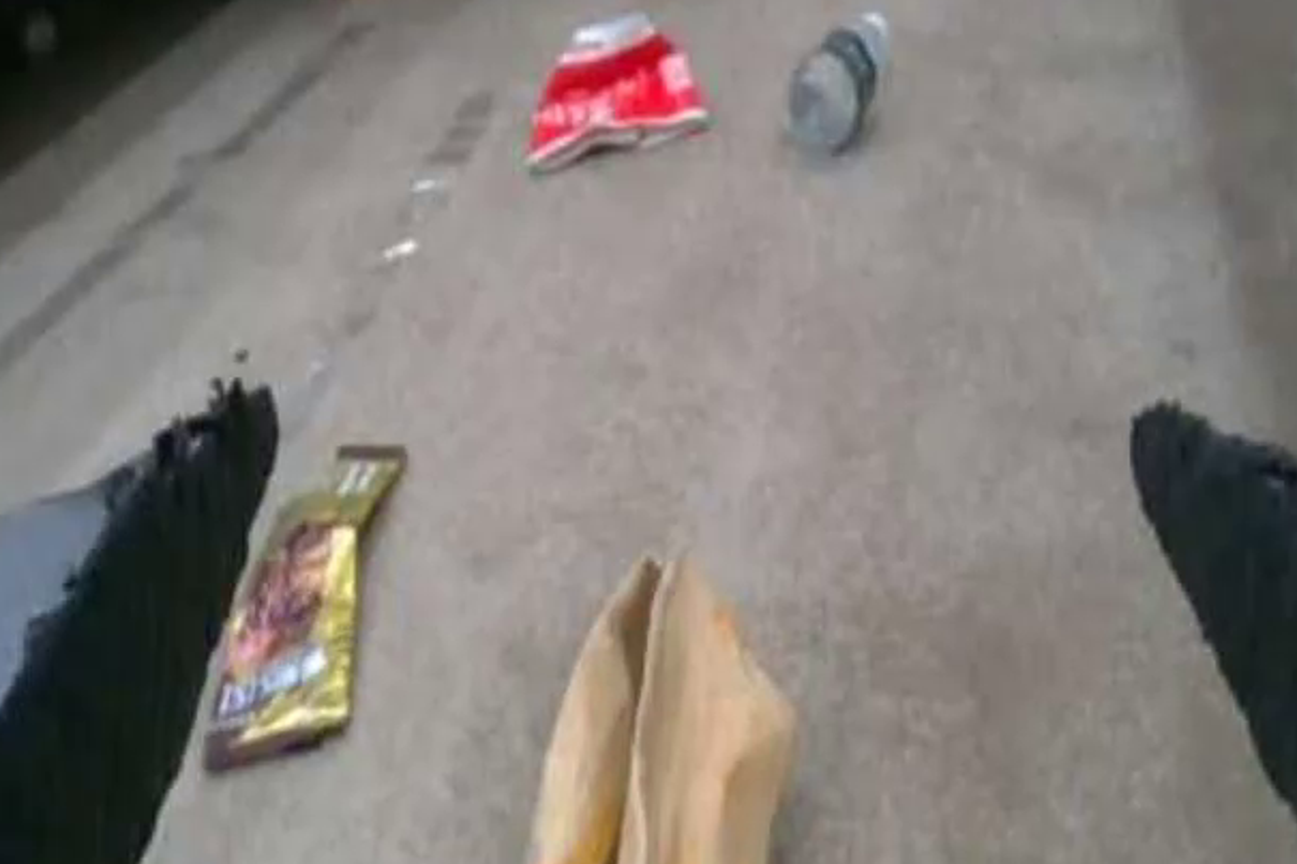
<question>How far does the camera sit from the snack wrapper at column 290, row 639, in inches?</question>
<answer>23 inches</answer>
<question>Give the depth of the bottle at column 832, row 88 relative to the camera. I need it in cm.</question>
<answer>85 centimetres</answer>
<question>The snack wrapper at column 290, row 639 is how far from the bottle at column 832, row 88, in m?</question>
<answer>0.54 metres</answer>
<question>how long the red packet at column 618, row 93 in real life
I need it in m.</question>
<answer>0.14 metres</answer>
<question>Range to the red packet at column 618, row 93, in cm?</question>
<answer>96 centimetres</answer>
